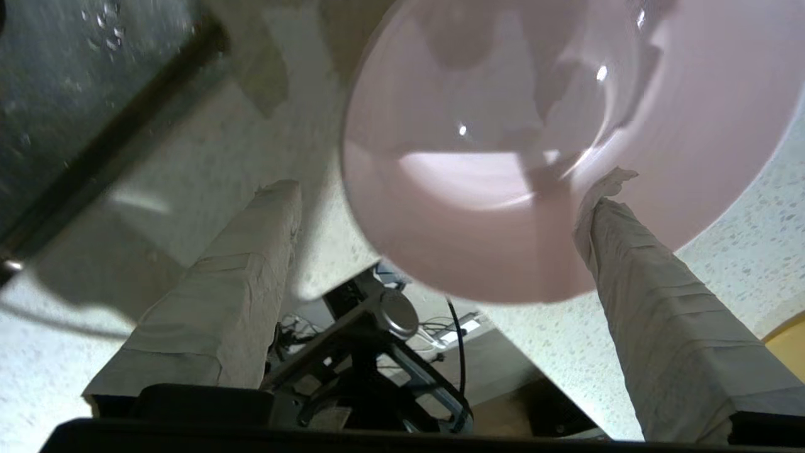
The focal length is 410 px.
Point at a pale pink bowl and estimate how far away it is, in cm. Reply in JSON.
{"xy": [534, 145], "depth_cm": 15.5}
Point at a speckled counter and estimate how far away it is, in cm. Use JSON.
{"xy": [723, 265], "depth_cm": 21.4}
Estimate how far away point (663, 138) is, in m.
0.14
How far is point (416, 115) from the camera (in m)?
0.14
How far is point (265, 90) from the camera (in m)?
0.14
